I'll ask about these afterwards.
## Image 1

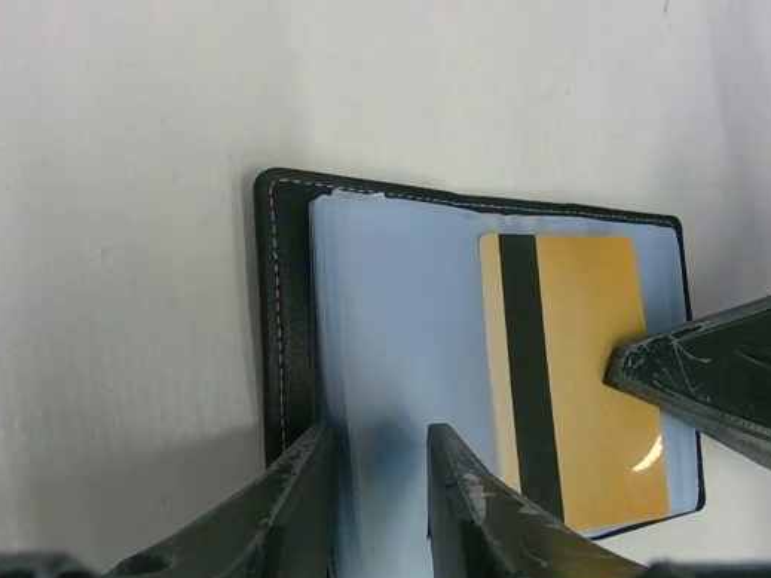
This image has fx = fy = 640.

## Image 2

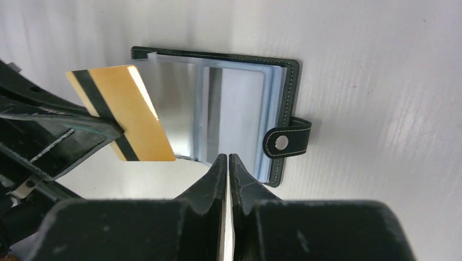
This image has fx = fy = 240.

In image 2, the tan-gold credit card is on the left.
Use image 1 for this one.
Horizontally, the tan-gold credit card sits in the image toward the right.
